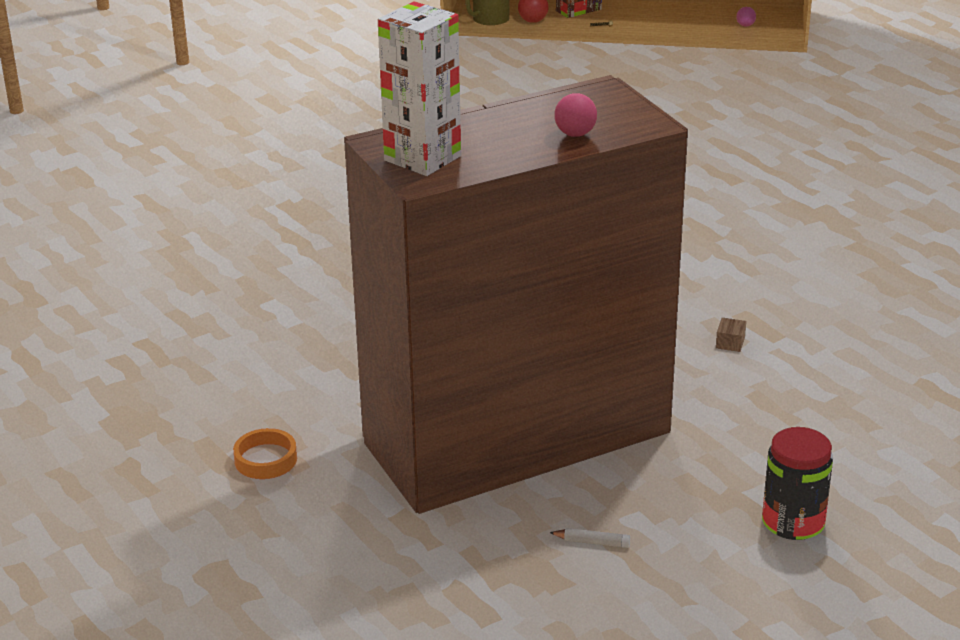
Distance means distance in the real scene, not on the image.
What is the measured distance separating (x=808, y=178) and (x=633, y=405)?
2.983 ft

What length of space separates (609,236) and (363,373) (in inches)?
16.43

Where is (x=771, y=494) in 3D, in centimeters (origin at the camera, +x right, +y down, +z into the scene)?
(39.5, 23.7, 236.0)

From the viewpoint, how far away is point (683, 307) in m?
2.882

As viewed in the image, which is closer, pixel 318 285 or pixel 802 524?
pixel 802 524

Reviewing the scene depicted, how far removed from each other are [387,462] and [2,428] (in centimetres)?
60.1

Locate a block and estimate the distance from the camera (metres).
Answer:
(730, 334), 2.757 metres

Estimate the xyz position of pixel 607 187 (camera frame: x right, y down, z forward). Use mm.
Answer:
(169, -175, 2305)

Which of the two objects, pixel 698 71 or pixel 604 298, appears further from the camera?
pixel 698 71

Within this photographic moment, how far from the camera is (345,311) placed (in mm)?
2885

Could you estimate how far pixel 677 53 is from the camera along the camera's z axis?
3.730m

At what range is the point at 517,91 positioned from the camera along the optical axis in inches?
141.07

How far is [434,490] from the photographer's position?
2.431m

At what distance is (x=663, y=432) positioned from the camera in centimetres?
258.5

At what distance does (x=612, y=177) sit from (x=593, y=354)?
27.6 centimetres

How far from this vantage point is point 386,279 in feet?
7.548

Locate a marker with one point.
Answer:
[593,537]

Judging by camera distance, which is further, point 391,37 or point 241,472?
point 241,472

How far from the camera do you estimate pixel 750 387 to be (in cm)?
268.7
